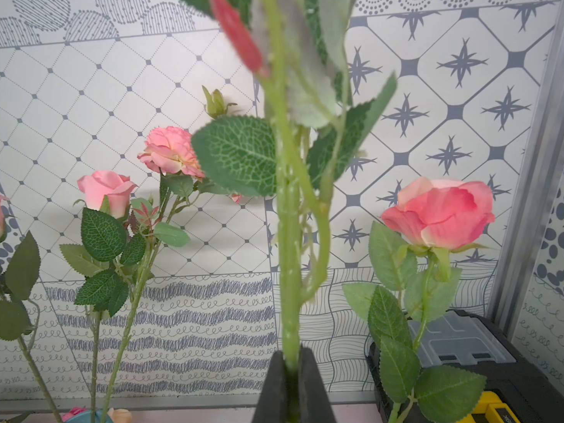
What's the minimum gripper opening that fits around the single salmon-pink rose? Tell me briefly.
Measured across, the single salmon-pink rose comes to 4.9 cm.
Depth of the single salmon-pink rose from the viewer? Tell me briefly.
From the lens, the single salmon-pink rose is about 19.6 cm away.
